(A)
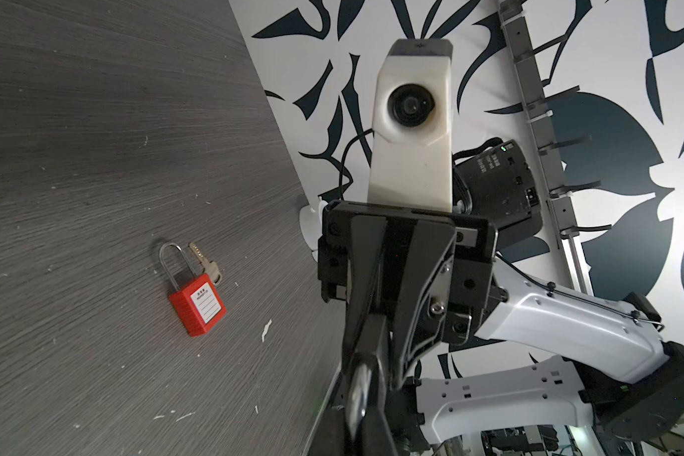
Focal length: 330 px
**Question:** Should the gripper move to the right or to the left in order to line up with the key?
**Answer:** left

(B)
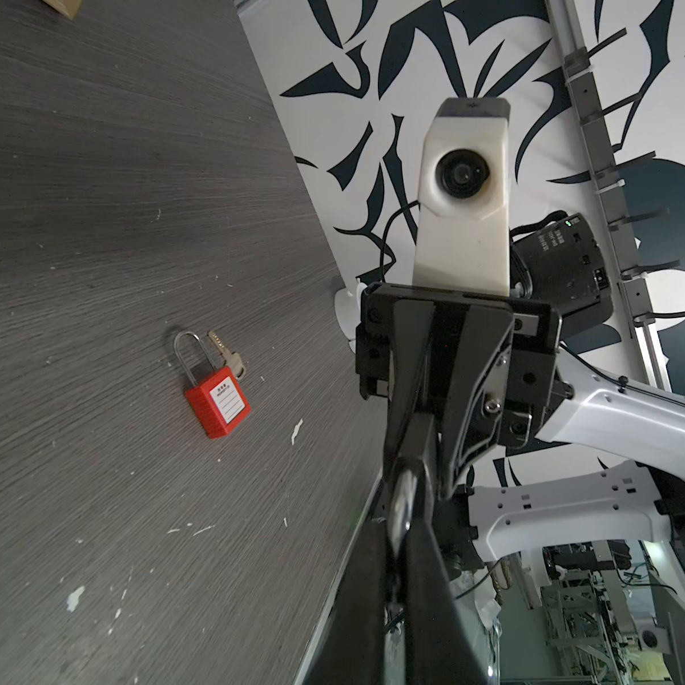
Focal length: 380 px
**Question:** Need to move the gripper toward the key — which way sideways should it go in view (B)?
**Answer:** left

